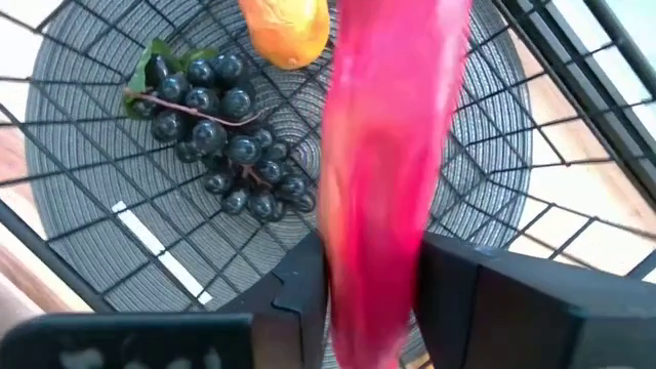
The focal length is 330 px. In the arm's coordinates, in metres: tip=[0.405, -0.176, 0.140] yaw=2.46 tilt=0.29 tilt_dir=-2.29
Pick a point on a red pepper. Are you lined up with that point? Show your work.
Red pepper: at (390, 154)
Spot straight below the gripper: (366, 241)
Gap right in the picture ≈ 0.003 m
Gap up in the picture ≈ 0.028 m
Picture right, in the arm's axes = (cos(yaw), sin(yaw)) = (cos(2.46), sin(2.46)) = (-0.777, 0.630)
Picture up, in the arm's axes = (-sin(yaw), cos(yaw)) = (-0.630, -0.777)
Move = gap right × picture right + gap up × picture up = 0.003 × (-0.777, 0.630) + 0.028 × (-0.630, -0.777) = (-0.020, -0.020) m
New position = tip + move = (0.405, -0.176) + (-0.020, -0.020) = (0.385, -0.196) m
Length of the move = √((-0.020)² + (-0.020)²) = 0.028 m
Lined up (within 0.02 m)? 0.028 ≥ 0.02, so no
